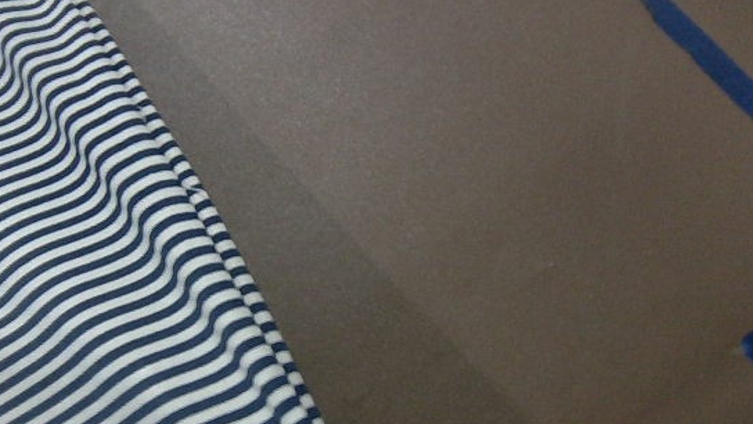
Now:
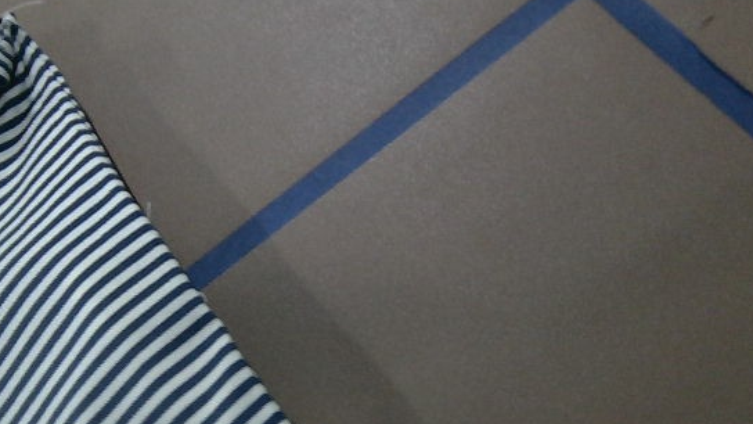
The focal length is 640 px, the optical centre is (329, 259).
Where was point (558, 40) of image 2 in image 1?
out of view
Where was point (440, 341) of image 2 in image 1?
out of view
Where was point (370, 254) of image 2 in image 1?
out of view
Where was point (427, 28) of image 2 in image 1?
out of view
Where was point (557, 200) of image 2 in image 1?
out of view
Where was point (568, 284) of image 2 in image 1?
out of view
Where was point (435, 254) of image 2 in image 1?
out of view
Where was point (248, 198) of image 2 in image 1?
out of view
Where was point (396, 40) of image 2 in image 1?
out of view
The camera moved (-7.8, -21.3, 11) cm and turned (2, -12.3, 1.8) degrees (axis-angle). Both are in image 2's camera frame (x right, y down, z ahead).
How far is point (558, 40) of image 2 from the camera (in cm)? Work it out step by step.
In image 1: out of view, so can't triangulate
Estimated depth: about 20.2 cm
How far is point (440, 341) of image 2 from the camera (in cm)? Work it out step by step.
In image 1: out of view, so can't triangulate
Estimated depth: about 18.7 cm
